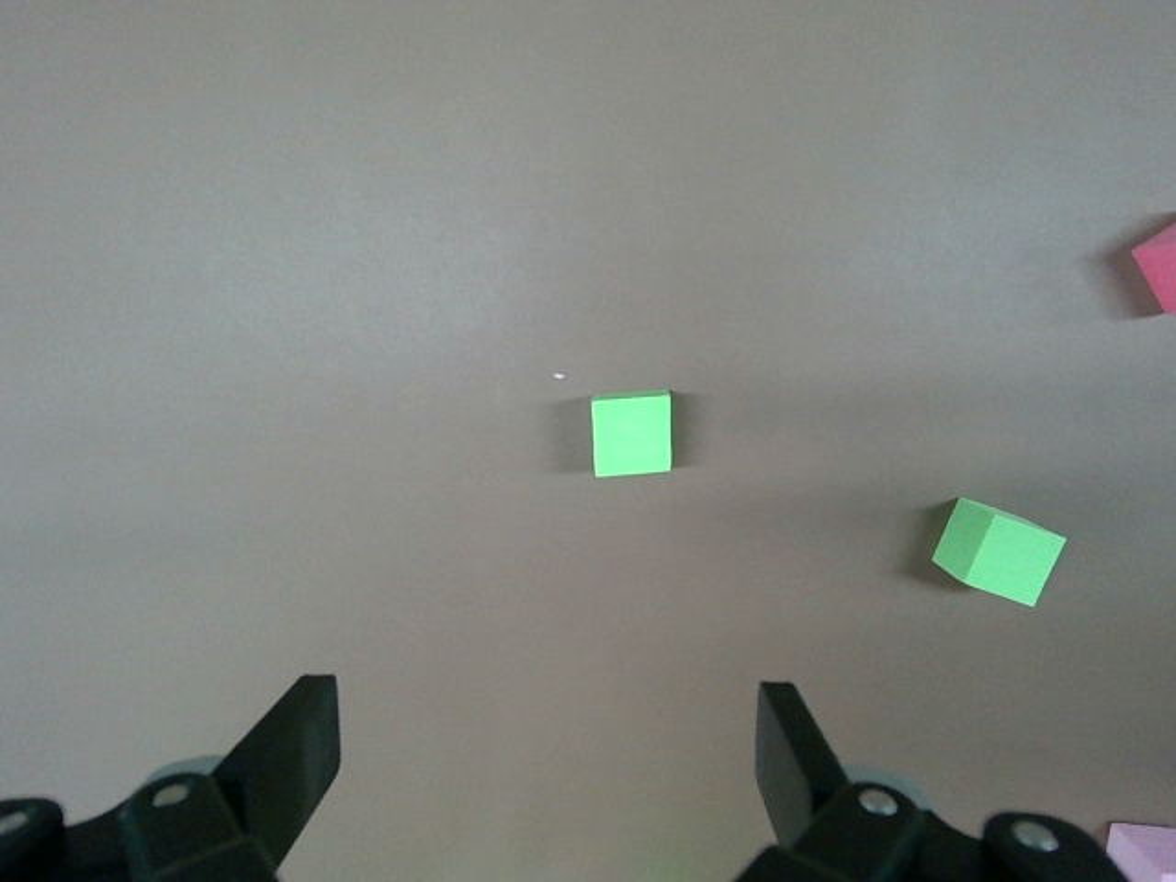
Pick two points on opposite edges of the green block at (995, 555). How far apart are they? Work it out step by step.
Real span ≈ 6.3 cm
Edge pixels: (981, 588), (1014, 514)
Apparent span = √((1014 − 981)² + (588 − 514)²) = 81 px
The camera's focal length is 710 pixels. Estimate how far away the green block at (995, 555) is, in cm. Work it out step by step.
Depth = focal length × real span / apparent span = 710 × 6.3 / 81 = 55.2 cm
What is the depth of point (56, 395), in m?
0.614
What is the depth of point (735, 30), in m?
0.552
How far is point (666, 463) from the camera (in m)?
0.545
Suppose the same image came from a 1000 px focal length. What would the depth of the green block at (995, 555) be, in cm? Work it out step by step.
Depth = focal length × real span / apparent span = 1000 × 6.3 / 81 = 77.8 cm
